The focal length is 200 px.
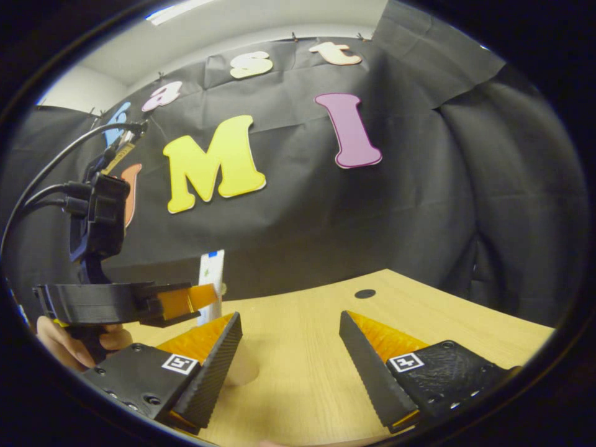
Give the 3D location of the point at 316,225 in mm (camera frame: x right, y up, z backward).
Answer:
(53, -7, -557)

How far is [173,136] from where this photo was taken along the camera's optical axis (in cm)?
58.5

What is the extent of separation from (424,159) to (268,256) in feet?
2.01

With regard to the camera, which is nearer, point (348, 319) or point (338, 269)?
point (348, 319)

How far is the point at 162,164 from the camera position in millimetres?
577

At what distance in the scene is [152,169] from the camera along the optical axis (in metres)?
0.57

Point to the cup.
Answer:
(246, 371)

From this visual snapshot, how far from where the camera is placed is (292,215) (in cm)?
55.5

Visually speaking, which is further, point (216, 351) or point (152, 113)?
point (152, 113)

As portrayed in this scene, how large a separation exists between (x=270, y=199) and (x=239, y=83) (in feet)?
2.04

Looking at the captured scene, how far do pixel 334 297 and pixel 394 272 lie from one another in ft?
0.65

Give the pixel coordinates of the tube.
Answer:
[211, 276]

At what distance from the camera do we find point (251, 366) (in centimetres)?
21.2

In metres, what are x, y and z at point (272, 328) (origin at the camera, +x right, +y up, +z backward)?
(-0.050, -0.238, -0.348)

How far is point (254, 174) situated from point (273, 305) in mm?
421

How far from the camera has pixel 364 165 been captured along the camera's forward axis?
0.54 metres

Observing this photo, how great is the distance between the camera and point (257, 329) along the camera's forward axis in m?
0.35

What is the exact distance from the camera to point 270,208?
1.823 feet

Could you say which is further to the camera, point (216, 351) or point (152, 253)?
point (152, 253)
